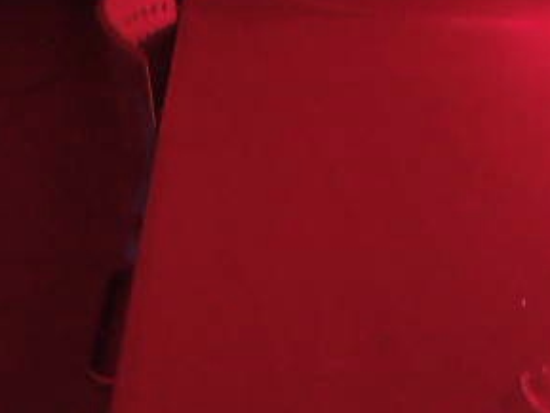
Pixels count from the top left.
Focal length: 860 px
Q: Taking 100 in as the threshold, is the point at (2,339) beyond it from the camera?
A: No.
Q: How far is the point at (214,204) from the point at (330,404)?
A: About 22.6 cm.
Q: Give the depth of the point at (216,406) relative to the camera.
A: About 41.5 cm.
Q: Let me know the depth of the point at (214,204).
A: About 62.2 cm.
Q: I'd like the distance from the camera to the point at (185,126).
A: About 76.8 cm.
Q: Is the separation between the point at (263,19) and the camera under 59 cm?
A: No.
